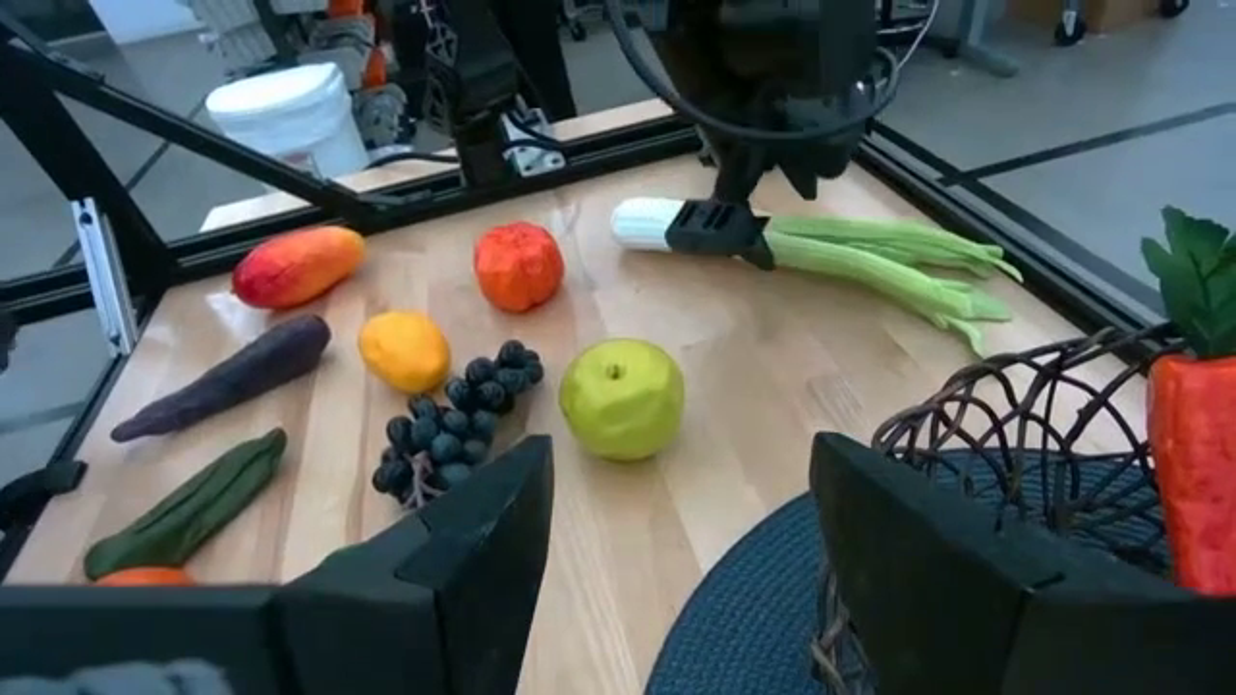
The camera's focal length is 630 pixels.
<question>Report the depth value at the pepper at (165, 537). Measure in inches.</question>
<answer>14.5</answer>
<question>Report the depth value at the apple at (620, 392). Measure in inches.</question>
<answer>13.9</answer>
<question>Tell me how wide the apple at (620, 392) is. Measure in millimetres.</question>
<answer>74</answer>
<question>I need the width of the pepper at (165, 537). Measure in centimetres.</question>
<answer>3.6</answer>
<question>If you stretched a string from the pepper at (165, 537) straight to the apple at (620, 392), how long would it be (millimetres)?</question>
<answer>286</answer>
